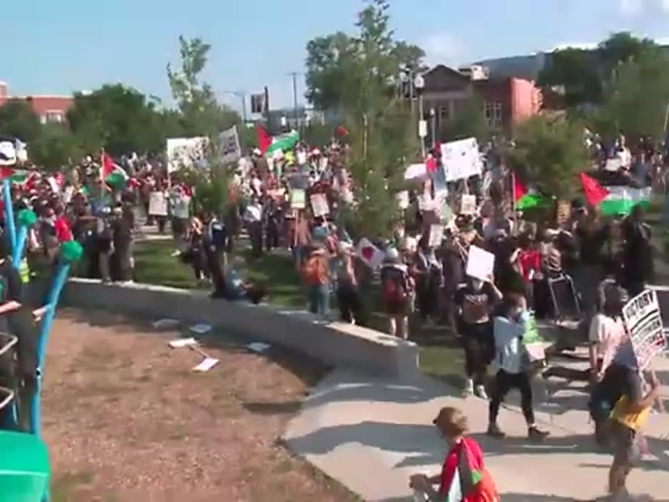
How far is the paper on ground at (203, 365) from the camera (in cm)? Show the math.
Endpoints: (191, 369), (219, 359)
True size ≈ 38.7 cm
Apparent size = √((219 - 191)² + (369 - 359)²) = 30 px
Focal length ≈ 1040 px
Depth = focal length × true size / apparent size = 1040 × 38.7 / 30 = 1341.6 cm
